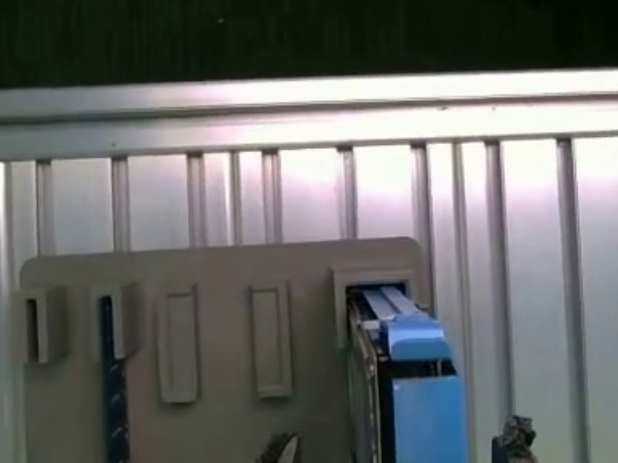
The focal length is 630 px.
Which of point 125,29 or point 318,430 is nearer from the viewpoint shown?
point 318,430

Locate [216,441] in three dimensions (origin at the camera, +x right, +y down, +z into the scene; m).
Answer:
(-0.046, 0.106, 0.330)

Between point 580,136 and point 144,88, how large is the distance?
23.6 centimetres

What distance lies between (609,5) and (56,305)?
1172 mm

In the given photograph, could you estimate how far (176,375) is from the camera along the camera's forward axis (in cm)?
32.3

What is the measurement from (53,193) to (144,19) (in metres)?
0.914

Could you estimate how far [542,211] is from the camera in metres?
0.332

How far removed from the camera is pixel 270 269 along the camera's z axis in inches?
12.89

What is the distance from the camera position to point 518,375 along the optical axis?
335mm

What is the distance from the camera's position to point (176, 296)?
323 mm

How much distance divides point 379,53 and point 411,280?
0.900 meters

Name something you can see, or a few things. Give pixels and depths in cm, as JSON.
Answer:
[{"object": "disk", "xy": [398, 393], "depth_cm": 17.8}]

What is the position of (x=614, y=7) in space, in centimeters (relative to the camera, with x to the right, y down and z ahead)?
(58.3, -42.8, 113.8)

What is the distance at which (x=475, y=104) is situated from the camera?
332mm

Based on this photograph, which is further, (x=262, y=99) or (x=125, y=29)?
(x=125, y=29)

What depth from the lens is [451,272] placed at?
0.334 meters

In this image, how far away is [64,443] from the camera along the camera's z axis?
1.096 feet
